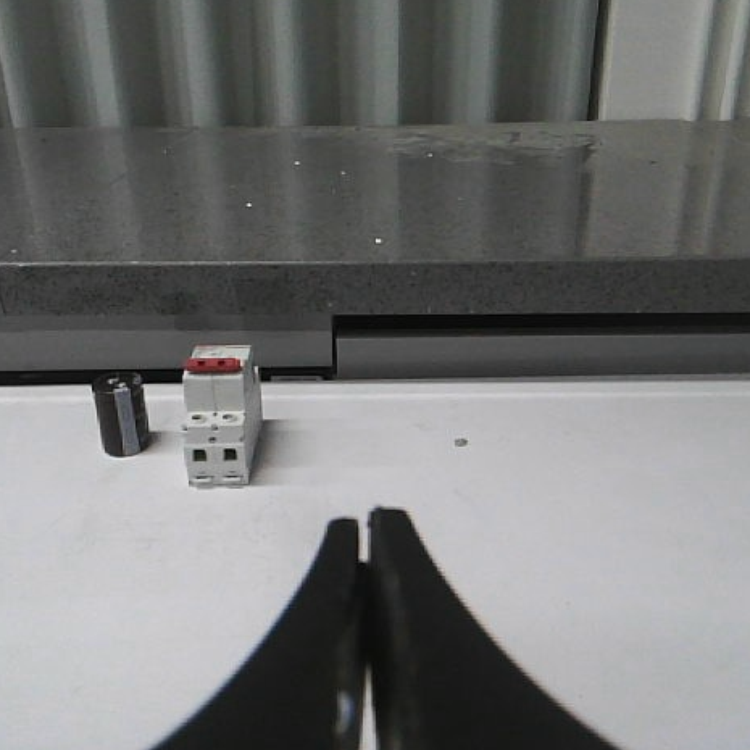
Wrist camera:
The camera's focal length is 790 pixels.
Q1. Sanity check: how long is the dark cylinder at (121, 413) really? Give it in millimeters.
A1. Maybe 51 millimeters.

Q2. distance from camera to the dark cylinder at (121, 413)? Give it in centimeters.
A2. That's 47.6 centimeters.

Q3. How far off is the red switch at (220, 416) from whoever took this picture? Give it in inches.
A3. 17.5 inches.

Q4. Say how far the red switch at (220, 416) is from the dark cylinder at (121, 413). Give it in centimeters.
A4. The distance is about 7.1 centimeters.

